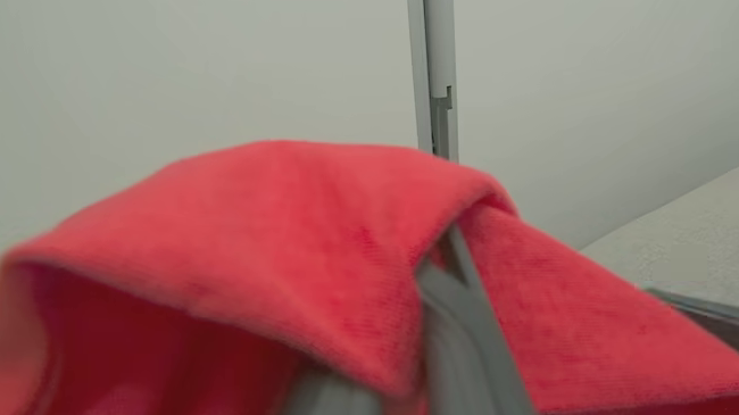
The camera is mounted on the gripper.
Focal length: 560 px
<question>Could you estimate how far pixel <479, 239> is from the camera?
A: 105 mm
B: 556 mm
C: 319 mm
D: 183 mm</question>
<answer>A: 105 mm</answer>
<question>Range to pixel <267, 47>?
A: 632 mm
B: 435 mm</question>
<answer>A: 632 mm</answer>
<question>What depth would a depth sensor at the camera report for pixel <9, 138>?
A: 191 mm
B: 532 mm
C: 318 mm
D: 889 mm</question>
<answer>B: 532 mm</answer>
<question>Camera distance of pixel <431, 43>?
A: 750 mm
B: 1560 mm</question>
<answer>A: 750 mm</answer>
